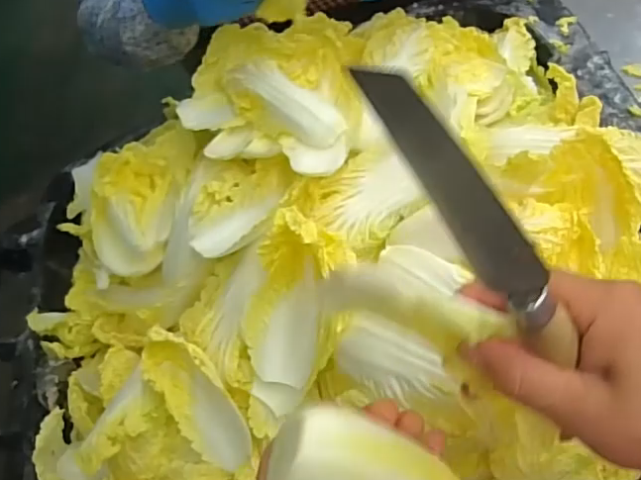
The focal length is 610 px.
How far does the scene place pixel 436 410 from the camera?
0.336 metres

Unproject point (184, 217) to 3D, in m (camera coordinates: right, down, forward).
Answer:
(-0.106, -0.019, 0.471)

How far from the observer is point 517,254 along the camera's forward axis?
0.693 ft

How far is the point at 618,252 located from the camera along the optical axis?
0.372 meters

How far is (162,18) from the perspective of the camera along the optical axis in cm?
50.0

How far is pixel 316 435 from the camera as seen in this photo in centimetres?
24.0

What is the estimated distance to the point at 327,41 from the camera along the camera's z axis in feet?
1.504

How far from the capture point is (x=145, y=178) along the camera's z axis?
0.549 m

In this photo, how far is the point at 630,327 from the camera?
21.1 centimetres

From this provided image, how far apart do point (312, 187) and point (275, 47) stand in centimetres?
13.2

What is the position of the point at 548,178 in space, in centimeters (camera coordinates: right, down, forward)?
(14.7, -4.4, 37.9)

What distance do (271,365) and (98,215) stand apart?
21.3 centimetres

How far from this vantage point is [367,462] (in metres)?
0.241

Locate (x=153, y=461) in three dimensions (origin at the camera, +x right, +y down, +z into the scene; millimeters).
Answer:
(-129, 166, 431)
